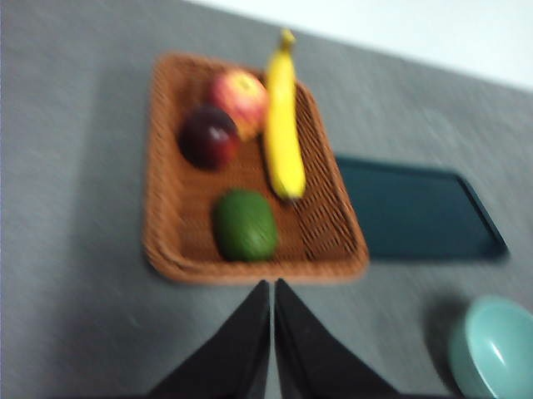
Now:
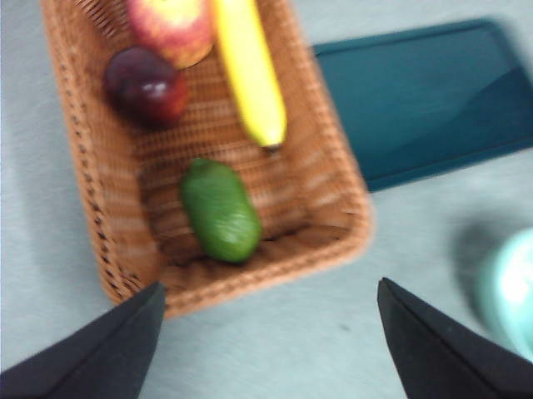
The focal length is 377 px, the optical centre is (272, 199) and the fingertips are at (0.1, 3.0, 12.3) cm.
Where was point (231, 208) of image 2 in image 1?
[261, 218]
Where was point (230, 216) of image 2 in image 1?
[259, 221]
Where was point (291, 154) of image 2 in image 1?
[303, 210]
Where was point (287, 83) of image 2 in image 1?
[309, 160]
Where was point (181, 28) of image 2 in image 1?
[245, 106]
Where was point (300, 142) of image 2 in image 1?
[311, 202]
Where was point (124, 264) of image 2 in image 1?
[168, 234]
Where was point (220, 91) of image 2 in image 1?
[255, 162]
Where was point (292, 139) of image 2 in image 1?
[306, 199]
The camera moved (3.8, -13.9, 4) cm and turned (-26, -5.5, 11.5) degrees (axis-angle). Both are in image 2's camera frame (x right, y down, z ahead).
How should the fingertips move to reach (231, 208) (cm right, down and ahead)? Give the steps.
In image 1: (261, 218)
Lens distortion: small
Corrected for the turn = (261, 218) rotated by (26, 5.5, -11.5) degrees = (284, 37)
Shift in y = 37 − 208 = -171 px
Pixels from centre = 37 − 199 = -162 px
Depth = (focal length × move down − pixels from centre × move ahead) / shift = (377 × (-13.9) − (-162) × 4) / (-171) = (-5240.3 − (-648)) / (-171) = -4592.3 / (-171) = 26.9 cm
Right of the camera = (x − centre x) × depth / focal length = (231 − 272) × 26.9 / 377 = -2.9 cm
Down from the camera = (y − centre y) × depth / focal length = (208 − 199) × 26.9 / 377 = 0.6 cm
Offset = (right, down, depth) − fingertips = (-2.9, 0.6, 26.9) − (0.1, 3.0, 12.3) = (-3.0, -2.4, 14.6) cm
Between the fingers? no
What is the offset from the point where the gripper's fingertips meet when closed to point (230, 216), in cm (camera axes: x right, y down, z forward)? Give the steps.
In image 1: (259, 221)
Lens distortion: small
Corrected for the turn = (259, 221) rotated by (26, 5.5, -11.5) degrees = (283, 41)
Shift in y = 41 − 216 = -175 px
Pixels from centre = 41 − 199 = -158 px
Depth = (focal length × move down − pixels from centre × move ahead) / shift = (377 × (-13.9) − (-158) × 4) / (-175) = (-5240.3 − (-632)) / (-175) = -4608.3 / (-175) = 26.3 cm
Right of the camera = (x − centre x) × depth / focal length = (230 − 272) × 26.3 / 377 = -2.9 cm
Down from the camera = (y − centre y) × depth / focal length = (216 − 199) × 26.3 / 377 = 1.2 cm
Offset = (right, down, depth) − fingertips = (-2.9, 1.2, 26.3) − (0.1, 3.0, 12.3) = (-3.0, -1.8, 14.0) cm
Between the fingers? no
